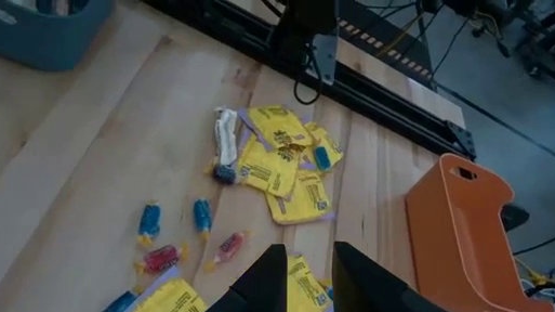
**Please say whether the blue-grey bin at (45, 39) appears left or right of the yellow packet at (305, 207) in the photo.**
left

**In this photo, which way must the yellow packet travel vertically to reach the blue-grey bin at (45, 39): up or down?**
up

